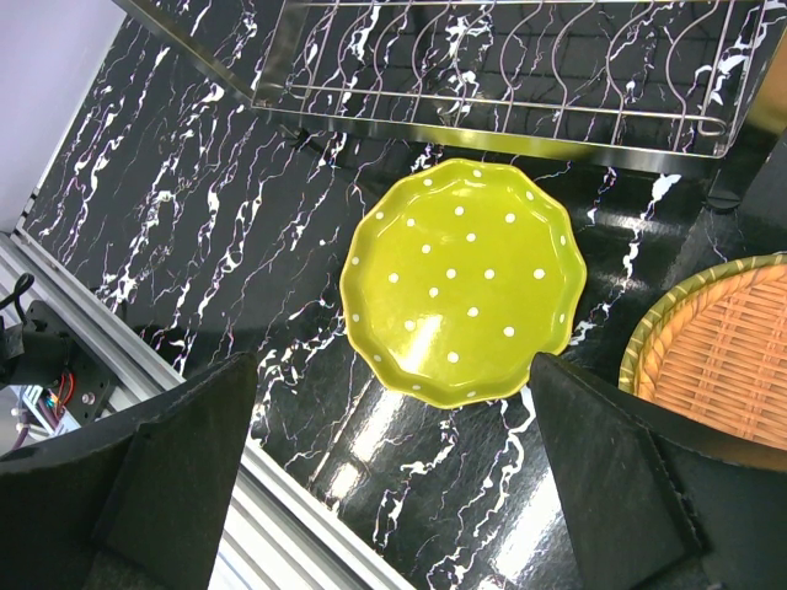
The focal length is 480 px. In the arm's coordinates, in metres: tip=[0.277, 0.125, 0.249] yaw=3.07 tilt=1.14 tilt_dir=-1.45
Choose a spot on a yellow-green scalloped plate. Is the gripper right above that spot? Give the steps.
Yellow-green scalloped plate: pixel (462, 283)
Where the gripper would land: (517, 389)
Gap right in the image ≈ -0.040 m
Gap up in the image ≈ 0.084 m
Image right, in the arm's axes = (cos(yaw), sin(yaw)) = (cos(3.07), sin(3.07)) = (-0.997, 0.072)
Image up, in the arm's axes = (-sin(yaw), cos(yaw)) = (-0.072, -0.997)
Move = gap right * image right + gap up * image up = -0.040 * (-0.997, 0.072) + 0.084 * (-0.072, -0.997) = (0.034, -0.087) m
Target = tip + move = (0.277, 0.125) + (0.034, -0.087) = (0.311, 0.038) m
Distance to move = sqrt(0.034^2 + (-0.087)^2) = 0.093 m
Lined up (within 0.02 m)? 0.093 >= 0.02, so no
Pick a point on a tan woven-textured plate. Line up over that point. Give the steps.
Tan woven-textured plate: pixel (711, 368)
Where the gripper would land: (517, 389)
Gap right in the image ≈ 0.120 m
Gap up in the image ≈ 0.009 m
Image right, in the arm's axes = (cos(yaw), sin(yaw)) = (cos(3.07), sin(3.07)) = (-0.997, 0.072)
Image up, in the arm's axes = (-sin(yaw), cos(yaw)) = (-0.072, -0.997)
Move = gap right * image right + gap up * image up = 0.120 * (-0.997, 0.072) + 0.009 * (-0.072, -0.997) = (-0.120, 0.000) m
Target = tip + move = (0.277, 0.125) + (-0.120, 0.000) = (0.157, 0.125) m
Distance to move = sqrt((-0.120)^2 + 0.000^2) = 0.120 m
Already lined up (within 0.02 m)? 0.120 >= 0.02, so no
